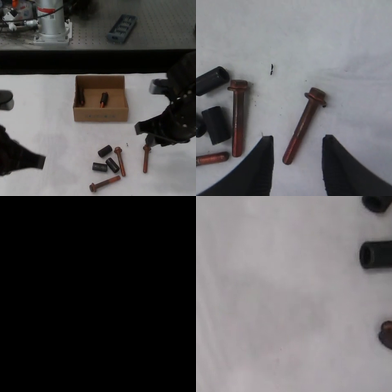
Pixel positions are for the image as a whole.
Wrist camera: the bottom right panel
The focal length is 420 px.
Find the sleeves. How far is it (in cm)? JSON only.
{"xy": [390, 254], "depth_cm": 25.9}
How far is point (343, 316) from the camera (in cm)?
27.2
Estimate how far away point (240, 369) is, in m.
0.255
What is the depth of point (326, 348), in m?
0.267
